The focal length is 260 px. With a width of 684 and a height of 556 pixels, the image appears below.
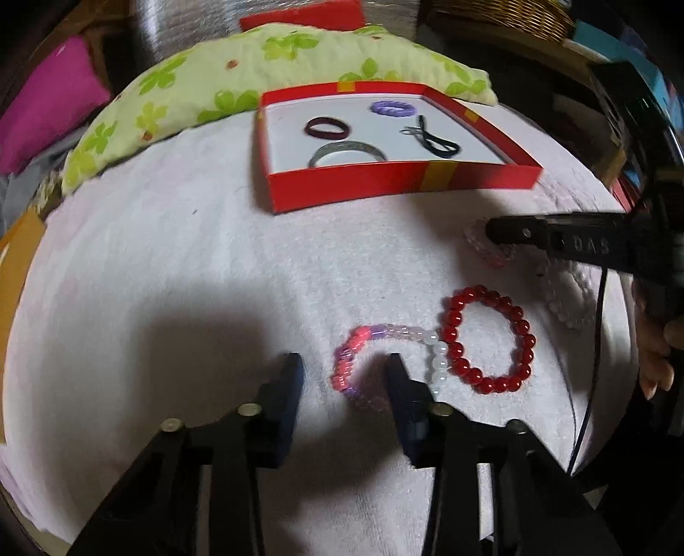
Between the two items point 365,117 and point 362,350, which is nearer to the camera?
point 362,350

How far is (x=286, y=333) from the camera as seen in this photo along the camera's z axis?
132mm

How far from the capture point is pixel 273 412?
0.076 meters

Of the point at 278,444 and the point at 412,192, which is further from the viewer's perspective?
the point at 412,192

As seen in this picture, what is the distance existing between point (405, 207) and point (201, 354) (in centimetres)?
16.4

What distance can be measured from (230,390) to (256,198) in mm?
144

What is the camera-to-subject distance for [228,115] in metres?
0.312

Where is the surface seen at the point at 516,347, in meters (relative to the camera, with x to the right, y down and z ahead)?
(0.101, 0.031, 0.126)

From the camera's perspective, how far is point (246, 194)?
0.193 meters

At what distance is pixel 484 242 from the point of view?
16.3 centimetres

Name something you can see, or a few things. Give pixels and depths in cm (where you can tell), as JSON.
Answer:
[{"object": "pale pink bracelet", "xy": [483, 250]}, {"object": "wicker basket", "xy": [504, 17]}, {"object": "red tray", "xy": [398, 182], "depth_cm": 17.7}, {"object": "pink-and-white bead bracelet", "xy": [364, 342]}, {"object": "red bead bracelet", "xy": [487, 338]}, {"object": "white bead bracelet", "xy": [564, 300]}]

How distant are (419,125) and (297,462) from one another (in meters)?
0.313

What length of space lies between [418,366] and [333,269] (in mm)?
72

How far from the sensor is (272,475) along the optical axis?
96 millimetres

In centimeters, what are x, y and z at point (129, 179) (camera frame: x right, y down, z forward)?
(-27.1, -14.5, 22.9)

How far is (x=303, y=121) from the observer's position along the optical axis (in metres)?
0.259

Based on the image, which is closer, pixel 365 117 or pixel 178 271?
pixel 178 271

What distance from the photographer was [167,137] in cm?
29.9
